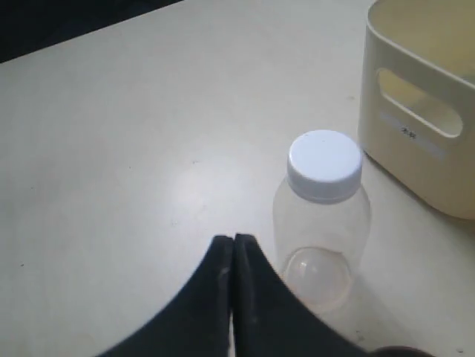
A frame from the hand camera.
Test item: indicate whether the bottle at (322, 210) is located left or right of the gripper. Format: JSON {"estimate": "right"}
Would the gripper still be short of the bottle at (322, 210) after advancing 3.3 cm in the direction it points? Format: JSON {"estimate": true}
